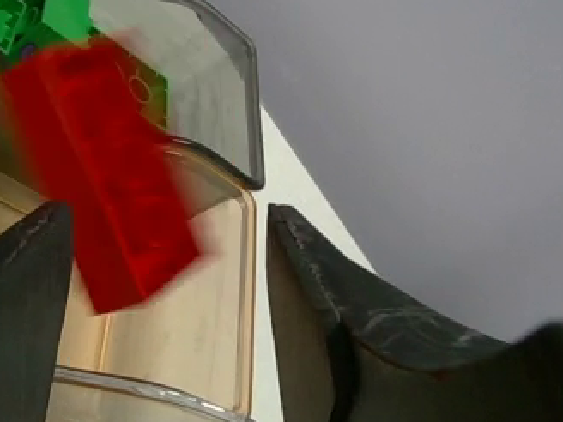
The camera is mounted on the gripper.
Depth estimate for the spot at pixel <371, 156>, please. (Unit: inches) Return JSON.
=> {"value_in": 18.1}
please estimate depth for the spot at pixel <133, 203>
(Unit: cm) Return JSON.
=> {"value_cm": 15.5}
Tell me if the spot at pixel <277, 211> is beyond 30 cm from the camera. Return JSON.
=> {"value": false}
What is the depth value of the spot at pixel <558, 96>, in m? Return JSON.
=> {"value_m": 0.408}
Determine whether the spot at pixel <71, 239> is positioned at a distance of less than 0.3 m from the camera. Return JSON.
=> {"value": true}
